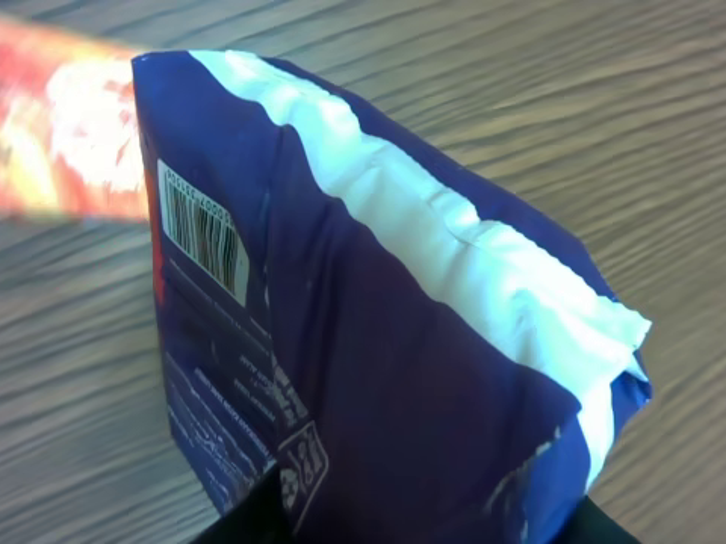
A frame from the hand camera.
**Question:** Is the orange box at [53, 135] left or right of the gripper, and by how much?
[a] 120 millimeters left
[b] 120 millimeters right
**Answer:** [a] 120 millimeters left

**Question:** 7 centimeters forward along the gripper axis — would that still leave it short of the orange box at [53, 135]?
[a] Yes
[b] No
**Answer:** [a] Yes

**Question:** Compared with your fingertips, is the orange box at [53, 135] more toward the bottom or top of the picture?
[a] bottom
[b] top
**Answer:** [b] top

